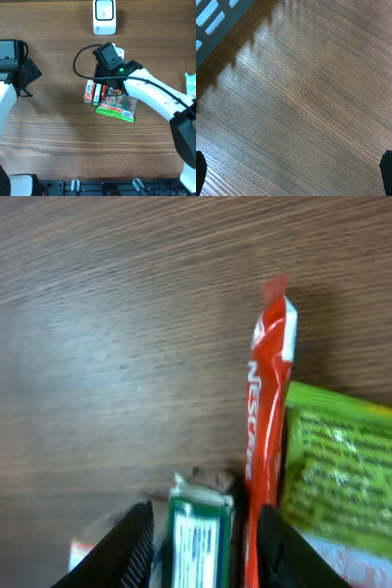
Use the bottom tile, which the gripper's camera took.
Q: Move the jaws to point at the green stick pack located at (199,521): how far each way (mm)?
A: left 2; down 24
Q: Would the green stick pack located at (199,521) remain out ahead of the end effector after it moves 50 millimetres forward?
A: nope
